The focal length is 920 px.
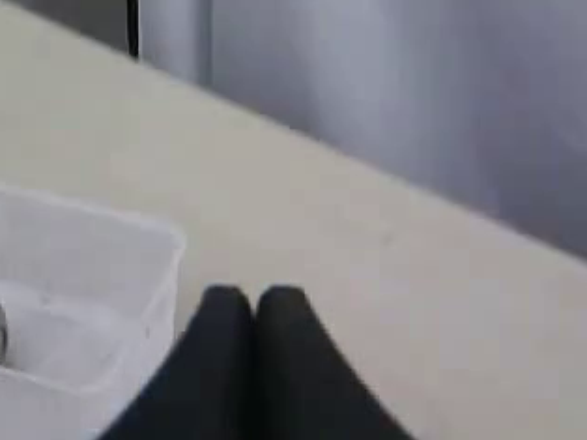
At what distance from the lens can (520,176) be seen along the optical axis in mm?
1152

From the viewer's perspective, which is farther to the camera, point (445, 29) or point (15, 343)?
point (445, 29)

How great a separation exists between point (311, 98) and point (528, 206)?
29.9cm

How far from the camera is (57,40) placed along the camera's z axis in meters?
1.029

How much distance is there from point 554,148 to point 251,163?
0.418 meters

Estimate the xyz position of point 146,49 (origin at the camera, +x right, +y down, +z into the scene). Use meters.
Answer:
(-0.187, -0.217, 1.153)

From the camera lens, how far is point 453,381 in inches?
26.90

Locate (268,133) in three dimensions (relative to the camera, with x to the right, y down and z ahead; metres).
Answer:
(-0.025, -0.085, 0.906)

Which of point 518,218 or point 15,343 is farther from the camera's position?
point 518,218

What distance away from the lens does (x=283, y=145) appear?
2.922 ft

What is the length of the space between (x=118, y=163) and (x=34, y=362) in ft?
0.812

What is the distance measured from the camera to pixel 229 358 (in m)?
0.097

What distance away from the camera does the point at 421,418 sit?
2.149 feet

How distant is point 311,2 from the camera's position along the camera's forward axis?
1.056 meters

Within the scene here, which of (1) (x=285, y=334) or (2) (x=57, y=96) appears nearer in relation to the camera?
(1) (x=285, y=334)

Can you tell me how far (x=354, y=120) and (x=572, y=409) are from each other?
0.560 m

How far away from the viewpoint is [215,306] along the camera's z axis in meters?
0.112

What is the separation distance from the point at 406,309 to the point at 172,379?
65.4 cm

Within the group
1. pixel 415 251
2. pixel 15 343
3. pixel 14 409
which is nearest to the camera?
pixel 14 409

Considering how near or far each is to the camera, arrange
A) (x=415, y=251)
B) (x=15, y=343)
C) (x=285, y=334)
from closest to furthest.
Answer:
(x=285, y=334), (x=15, y=343), (x=415, y=251)

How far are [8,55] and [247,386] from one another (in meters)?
0.974

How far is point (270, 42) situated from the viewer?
112.5 centimetres

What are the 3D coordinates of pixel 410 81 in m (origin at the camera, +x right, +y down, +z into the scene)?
(0.146, -0.173, 1.154)
